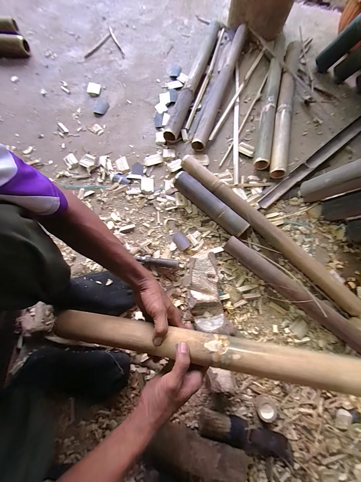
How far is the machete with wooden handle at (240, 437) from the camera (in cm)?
44.9
